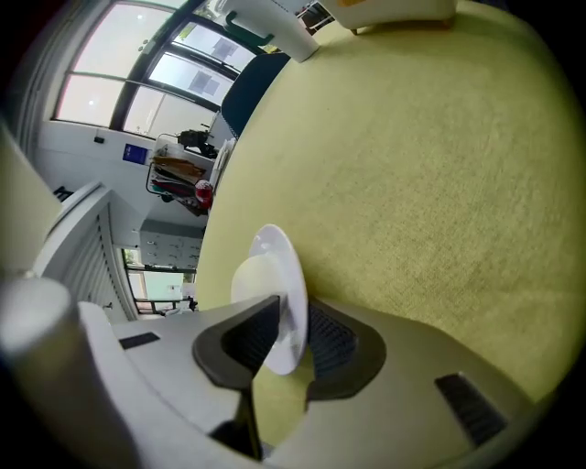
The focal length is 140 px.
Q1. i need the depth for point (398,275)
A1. 7.5 cm.

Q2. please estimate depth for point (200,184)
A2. 167.7 cm.

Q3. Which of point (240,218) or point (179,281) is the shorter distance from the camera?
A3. Point (240,218).

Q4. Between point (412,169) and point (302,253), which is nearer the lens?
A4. Point (412,169).

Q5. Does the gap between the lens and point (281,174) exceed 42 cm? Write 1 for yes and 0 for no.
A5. 0

